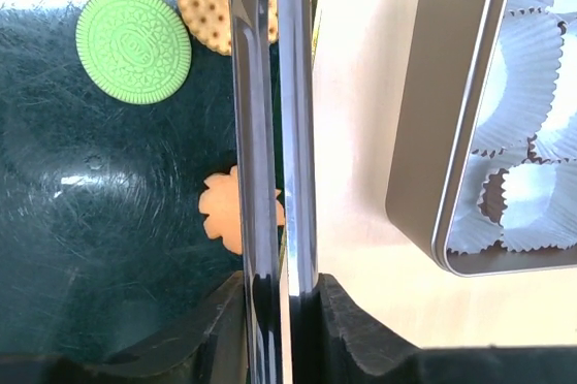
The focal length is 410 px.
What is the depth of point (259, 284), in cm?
11.4
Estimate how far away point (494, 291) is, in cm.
29.8
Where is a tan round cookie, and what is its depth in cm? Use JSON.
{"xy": [202, 12], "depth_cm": 15.8}
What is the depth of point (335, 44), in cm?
19.2
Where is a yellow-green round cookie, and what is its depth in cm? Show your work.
Pixel: (133, 31)
Endpoints: (94, 83), (170, 7)
Apparent span = sqrt((170 - 94)^2 + (83 - 7)^2) = 107 px
Real span ≈ 4.4 cm
Depth = focal length * real span / apparent span = 410 * 4.4 / 107 = 16.9 cm
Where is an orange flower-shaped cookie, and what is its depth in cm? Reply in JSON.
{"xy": [221, 209], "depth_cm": 19.6}
